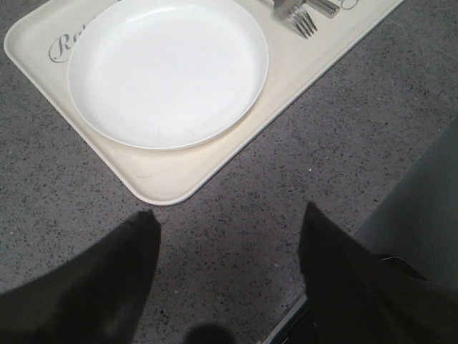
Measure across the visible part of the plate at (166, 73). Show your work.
Real size ≈ 18.2 cm
Edges: (67, 74), (266, 74)
Apparent size = 266 − 67 = 199 px
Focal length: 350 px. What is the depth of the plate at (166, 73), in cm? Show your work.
Depth = focal length × real size ÷ apparent size = 350 × 18.2 ÷ 199 = 32.0 cm
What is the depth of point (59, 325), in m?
0.066
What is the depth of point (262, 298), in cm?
25.2
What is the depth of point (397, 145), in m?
0.298
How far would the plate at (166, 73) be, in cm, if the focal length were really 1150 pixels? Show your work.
Depth = focal length × real size ÷ apparent size = 1150 × 18.2 ÷ 199 = 105.2 cm
